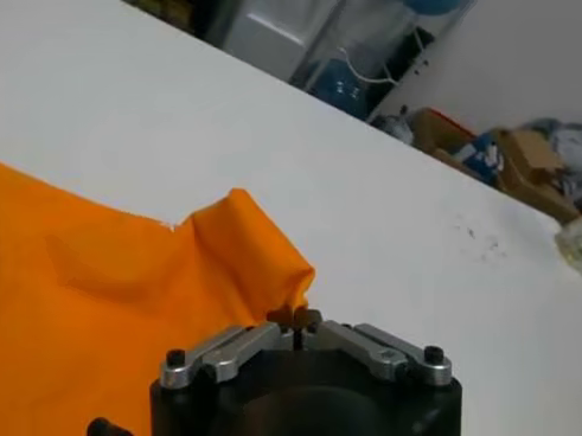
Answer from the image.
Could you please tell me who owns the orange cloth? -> I can't tell from the photo.
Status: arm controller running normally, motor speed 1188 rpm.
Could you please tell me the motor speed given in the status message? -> The motor speed is 1188 rpm.
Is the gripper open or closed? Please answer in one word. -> Closed
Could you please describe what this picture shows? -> A robot gripper is pinching the edge of an orange cloth on a white surface, with boxes and other clutter in the background.
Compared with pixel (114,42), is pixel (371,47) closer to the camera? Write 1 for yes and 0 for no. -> 0
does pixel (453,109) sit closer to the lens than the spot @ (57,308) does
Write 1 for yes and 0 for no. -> 0
